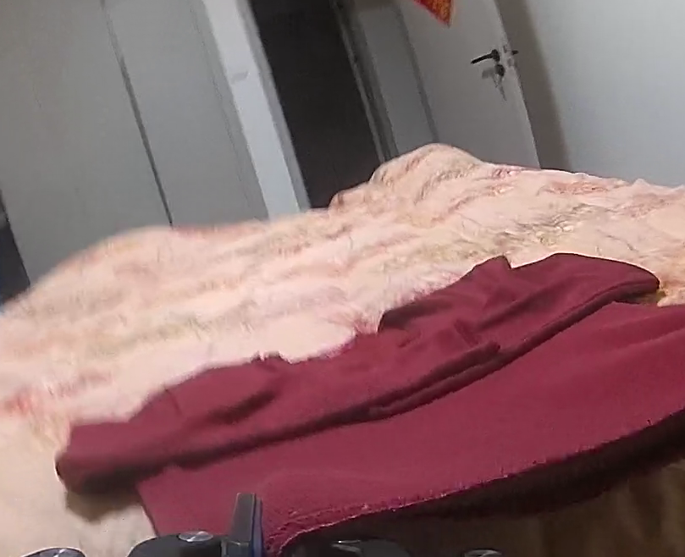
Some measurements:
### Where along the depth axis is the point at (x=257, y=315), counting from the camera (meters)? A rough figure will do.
about 0.89 meters

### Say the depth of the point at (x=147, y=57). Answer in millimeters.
about 3040 millimeters

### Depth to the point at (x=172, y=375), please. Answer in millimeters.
about 709 millimeters

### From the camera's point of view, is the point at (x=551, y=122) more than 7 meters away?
no

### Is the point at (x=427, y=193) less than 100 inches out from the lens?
yes

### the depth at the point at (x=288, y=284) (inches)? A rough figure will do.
about 41 inches

